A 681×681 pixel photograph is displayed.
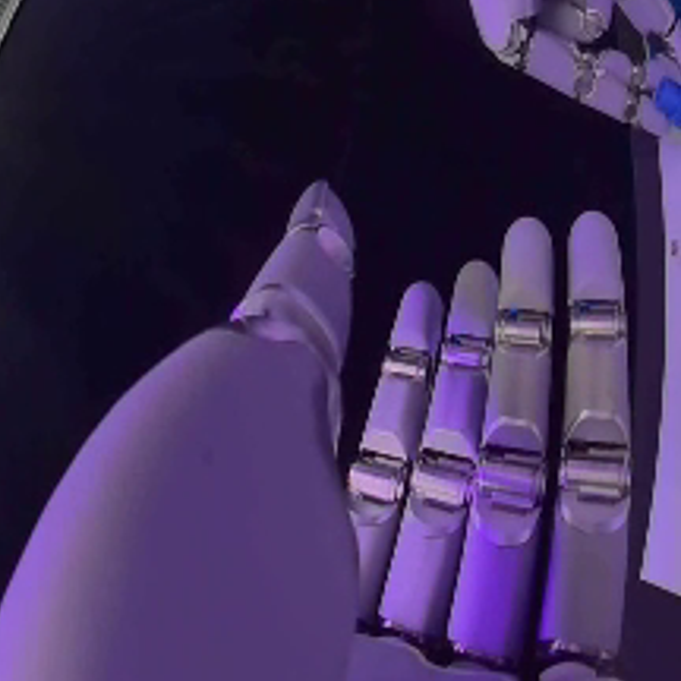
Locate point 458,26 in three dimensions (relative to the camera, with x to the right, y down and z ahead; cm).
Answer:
(18.4, -37.7, 57.9)

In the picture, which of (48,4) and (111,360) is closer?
(111,360)

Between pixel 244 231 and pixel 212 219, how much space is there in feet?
0.18

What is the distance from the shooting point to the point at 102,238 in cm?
63.8

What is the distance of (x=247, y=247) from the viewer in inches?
22.80

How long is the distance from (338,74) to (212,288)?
0.32 meters

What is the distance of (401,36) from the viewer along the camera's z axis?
59.3cm

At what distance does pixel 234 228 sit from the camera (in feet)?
1.93

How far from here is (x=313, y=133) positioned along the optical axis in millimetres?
590

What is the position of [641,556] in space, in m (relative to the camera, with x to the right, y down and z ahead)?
(0.193, 0.104, 0.222)

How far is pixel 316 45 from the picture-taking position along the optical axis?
0.62m

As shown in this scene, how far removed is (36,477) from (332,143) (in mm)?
643

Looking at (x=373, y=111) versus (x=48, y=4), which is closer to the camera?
(x=373, y=111)

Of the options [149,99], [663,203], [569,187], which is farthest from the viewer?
[149,99]

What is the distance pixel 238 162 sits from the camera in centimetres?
60.7

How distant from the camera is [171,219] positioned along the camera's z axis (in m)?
0.61

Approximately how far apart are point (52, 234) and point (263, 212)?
0.42 meters

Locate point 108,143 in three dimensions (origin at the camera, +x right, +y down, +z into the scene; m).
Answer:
(-0.406, -0.291, 0.672)

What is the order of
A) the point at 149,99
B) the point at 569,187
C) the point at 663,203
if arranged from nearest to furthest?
the point at 663,203 → the point at 569,187 → the point at 149,99

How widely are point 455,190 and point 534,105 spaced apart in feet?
0.52

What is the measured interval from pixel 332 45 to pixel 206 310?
37.8cm

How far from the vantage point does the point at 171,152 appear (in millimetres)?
636

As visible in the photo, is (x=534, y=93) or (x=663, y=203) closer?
(x=663, y=203)
